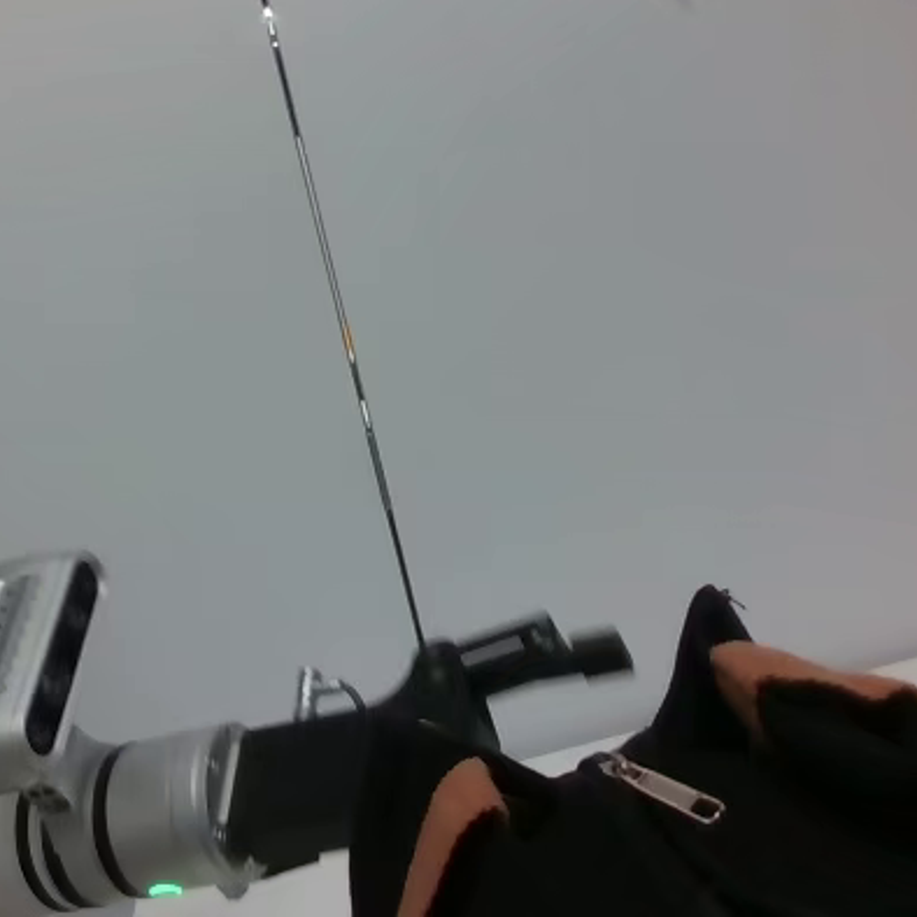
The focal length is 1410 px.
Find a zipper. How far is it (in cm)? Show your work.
Pixel: (650, 783)
Opposite edges: (599, 756), (720, 817)
Size in the image = sqrt((720 - 599)**2 + (817 - 756)**2) = 136 px
True size ~ 3.3 cm
Depth = focal length * true size / size in the image = 1410 * 3.3 / 136 = 34.2 cm
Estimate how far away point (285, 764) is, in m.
0.45
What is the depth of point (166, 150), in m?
0.82
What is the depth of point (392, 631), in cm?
84.6
